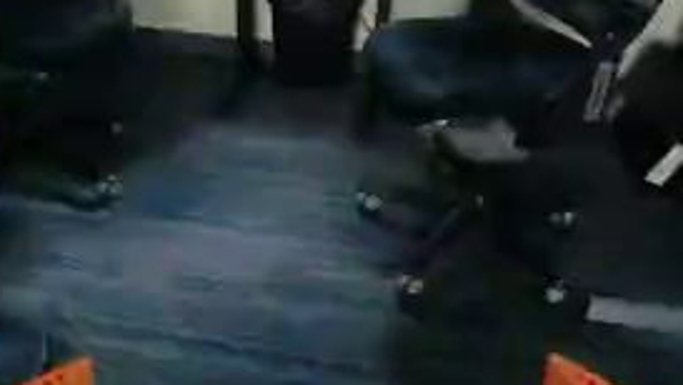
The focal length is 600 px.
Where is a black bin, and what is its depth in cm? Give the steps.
Position in the image: (316, 23)
Opposite edges: (273, 28), (356, 28)
Size in pixels = 356 - 273 = 83 px
True size ≈ 32.8 cm
Distance from the camera = focal length * true size / size in pixels = 600 * 32.8 / 83 = 237.1 cm
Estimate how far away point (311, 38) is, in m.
2.359
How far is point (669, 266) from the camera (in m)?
1.652
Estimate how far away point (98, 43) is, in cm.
155.1
